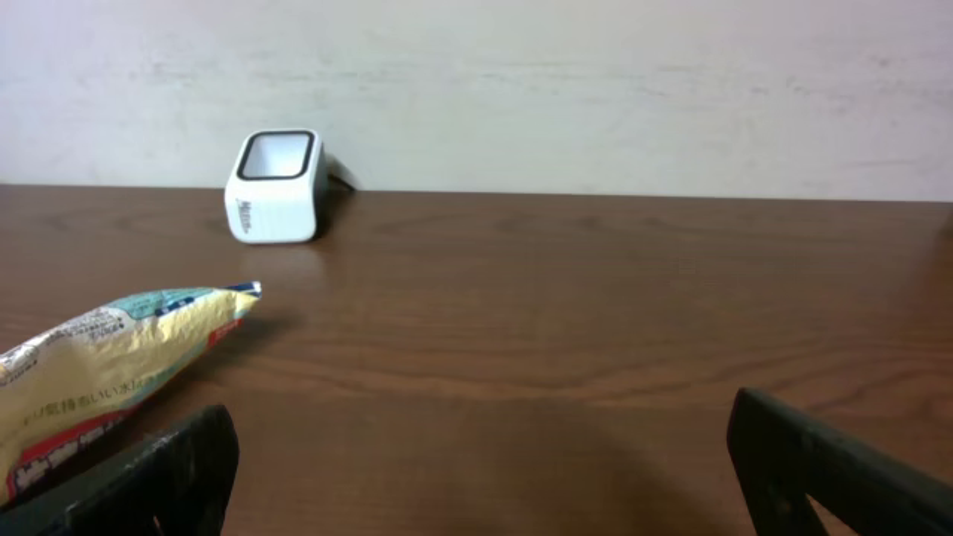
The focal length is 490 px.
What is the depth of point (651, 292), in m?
0.415
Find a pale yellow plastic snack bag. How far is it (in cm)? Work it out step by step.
Position in the image: (87, 369)
Edge pixels: (76, 319), (137, 403)
Apparent size = sqrt((137 - 76)**2 + (403 - 319)**2) = 104 px
True size ~ 5.8 cm
Depth = focal length * true size / apparent size = 490 * 5.8 / 104 = 27.3 cm
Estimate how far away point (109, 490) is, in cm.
6.2
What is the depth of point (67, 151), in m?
0.621
